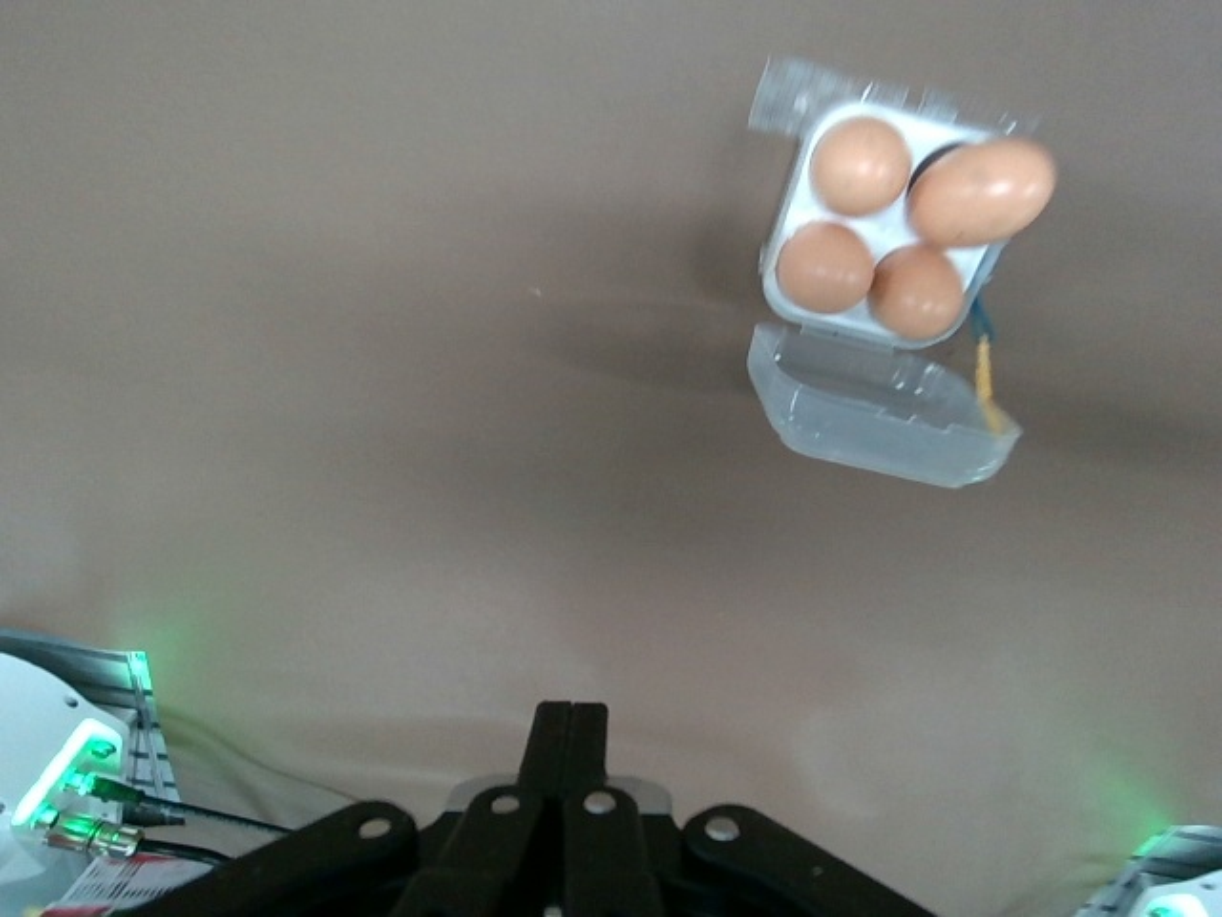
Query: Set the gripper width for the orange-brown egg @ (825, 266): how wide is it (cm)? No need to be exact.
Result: 4cm
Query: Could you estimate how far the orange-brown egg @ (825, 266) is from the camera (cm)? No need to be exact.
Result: 33cm
